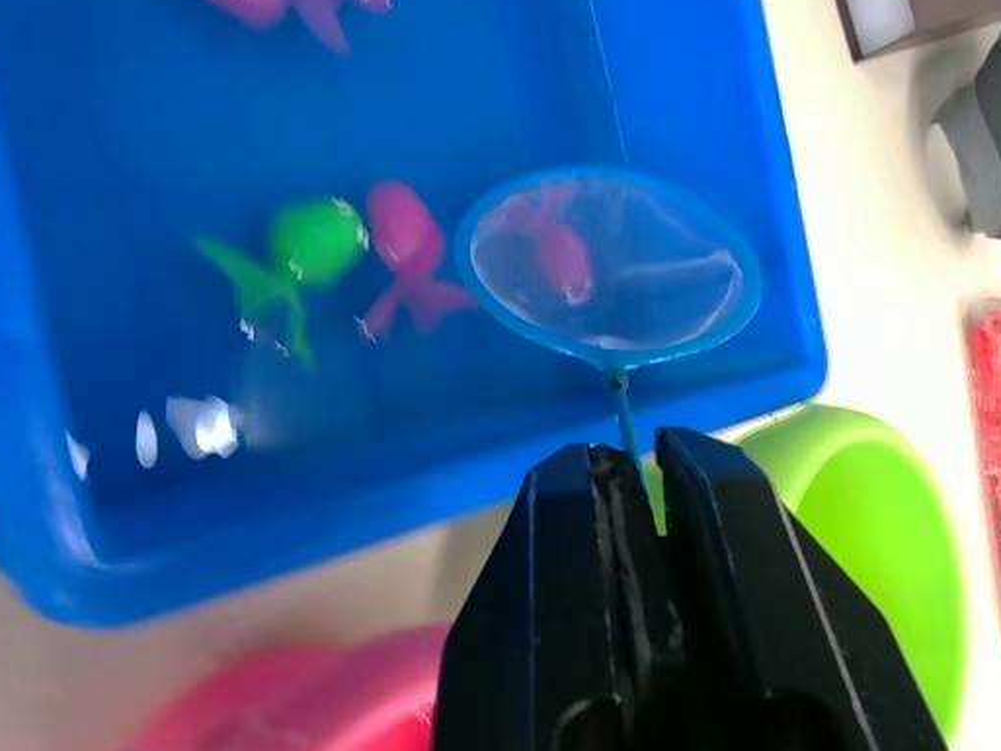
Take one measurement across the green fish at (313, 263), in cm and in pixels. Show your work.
Real span: about 3.6 cm
Edge pixels: (239, 311), (366, 230)
Apparent span = sqrt((366 - 239)^2 + (311 - 230)^2) = 151 px
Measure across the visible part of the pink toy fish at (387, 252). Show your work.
Real span: about 3.5 cm
Edge pixels: (366, 208), (427, 333)
Apparent span = sqrt((427 - 366)^2 + (333 - 208)^2) = 139 px
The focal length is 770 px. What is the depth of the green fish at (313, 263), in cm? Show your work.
Depth = focal length * real span / apparent span = 770 * 3.6 / 151 = 18.4 cm
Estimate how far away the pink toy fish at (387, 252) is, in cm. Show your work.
Depth = focal length * real span / apparent span = 770 * 3.5 / 139 = 19.4 cm
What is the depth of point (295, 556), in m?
0.133
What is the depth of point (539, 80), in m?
0.234
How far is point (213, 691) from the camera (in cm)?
15.7
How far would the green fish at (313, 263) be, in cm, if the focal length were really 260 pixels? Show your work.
Depth = focal length * real span / apparent span = 260 * 3.6 / 151 = 6.2 cm
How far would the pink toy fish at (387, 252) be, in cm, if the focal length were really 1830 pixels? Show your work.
Depth = focal length * real span / apparent span = 1830 * 3.5 / 139 = 46.1 cm
